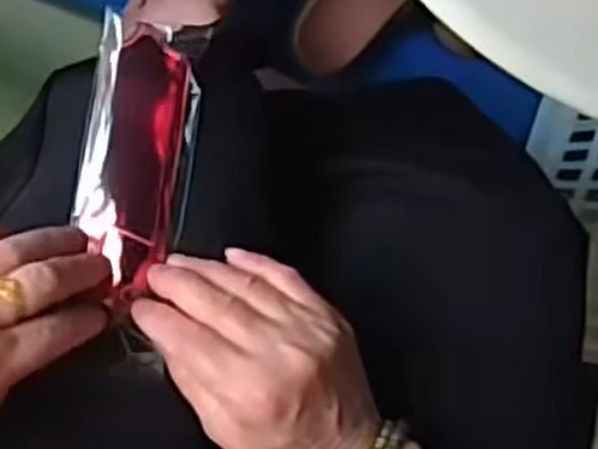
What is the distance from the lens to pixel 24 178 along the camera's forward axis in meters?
0.490

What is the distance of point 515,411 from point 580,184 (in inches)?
16.23

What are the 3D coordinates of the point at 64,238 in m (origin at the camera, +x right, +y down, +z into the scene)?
(-0.107, 0.007, 0.423)

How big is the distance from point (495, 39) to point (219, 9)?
17.74 inches

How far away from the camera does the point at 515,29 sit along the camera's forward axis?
0.355 meters

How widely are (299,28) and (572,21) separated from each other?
525mm

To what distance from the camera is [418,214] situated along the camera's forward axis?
20.03 inches

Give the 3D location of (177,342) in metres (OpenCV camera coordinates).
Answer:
(-0.054, 0.052, 0.416)

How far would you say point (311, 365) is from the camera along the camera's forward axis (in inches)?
15.71

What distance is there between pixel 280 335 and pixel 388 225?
125mm

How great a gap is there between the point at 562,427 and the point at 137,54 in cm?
29.2

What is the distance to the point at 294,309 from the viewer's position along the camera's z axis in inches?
16.48

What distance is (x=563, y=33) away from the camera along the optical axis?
0.364 m

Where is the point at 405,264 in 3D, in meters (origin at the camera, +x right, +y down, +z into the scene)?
(0.052, 0.020, 0.501)

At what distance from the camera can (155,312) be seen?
16.88 inches

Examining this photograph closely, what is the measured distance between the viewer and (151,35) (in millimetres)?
453

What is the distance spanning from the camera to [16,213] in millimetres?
486

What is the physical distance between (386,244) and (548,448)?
0.425 ft
